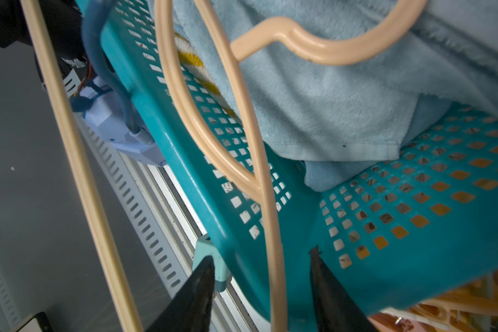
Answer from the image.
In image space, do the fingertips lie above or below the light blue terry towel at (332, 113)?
below
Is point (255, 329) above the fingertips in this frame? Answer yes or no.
no
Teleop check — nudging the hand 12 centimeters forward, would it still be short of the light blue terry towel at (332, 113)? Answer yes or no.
no
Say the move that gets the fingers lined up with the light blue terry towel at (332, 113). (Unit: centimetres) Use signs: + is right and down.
4.7, -5.9
